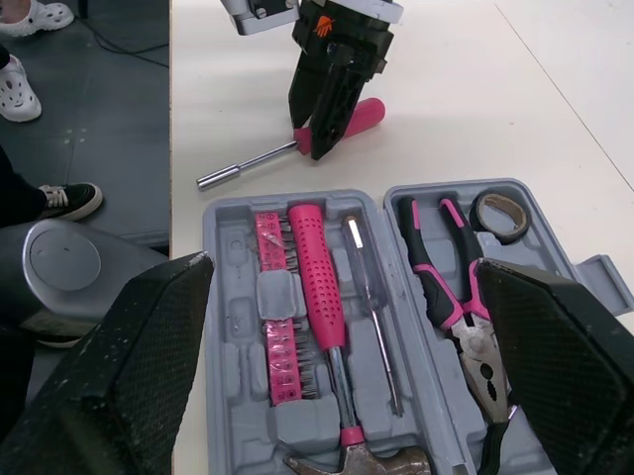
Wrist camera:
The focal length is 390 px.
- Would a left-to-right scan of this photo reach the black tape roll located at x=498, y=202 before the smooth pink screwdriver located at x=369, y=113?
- no
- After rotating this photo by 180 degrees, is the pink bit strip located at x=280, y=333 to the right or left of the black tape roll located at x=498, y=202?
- right
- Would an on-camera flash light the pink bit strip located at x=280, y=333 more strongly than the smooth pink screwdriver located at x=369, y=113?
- yes
